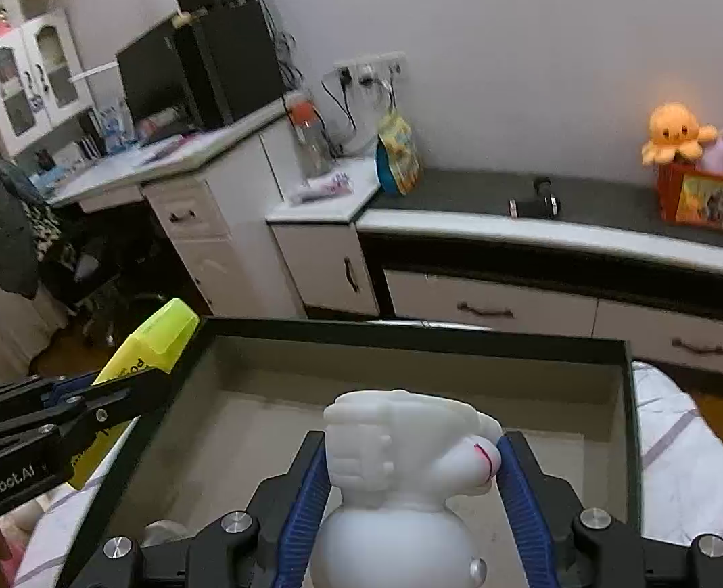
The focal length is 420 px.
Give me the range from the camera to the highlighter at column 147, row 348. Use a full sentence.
In camera coordinates, the highlighter at column 147, row 348 has a depth of 6.4 inches.
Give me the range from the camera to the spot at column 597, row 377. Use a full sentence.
In camera coordinates, the spot at column 597, row 377 has a depth of 7.8 inches.
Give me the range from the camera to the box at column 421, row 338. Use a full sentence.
In camera coordinates, the box at column 421, row 338 has a depth of 9.2 inches.
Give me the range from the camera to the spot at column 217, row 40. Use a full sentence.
In camera coordinates, the spot at column 217, row 40 has a depth of 39.3 inches.
